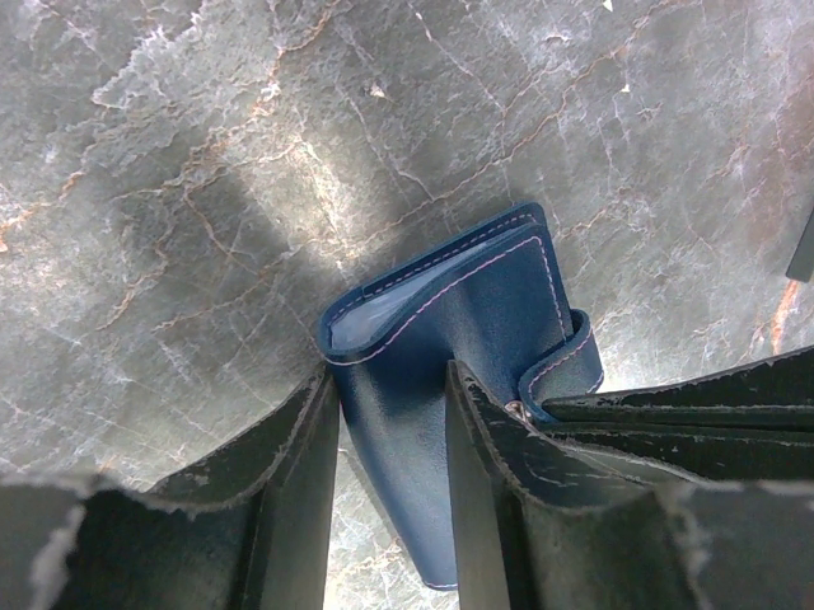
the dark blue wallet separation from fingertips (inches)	1.1
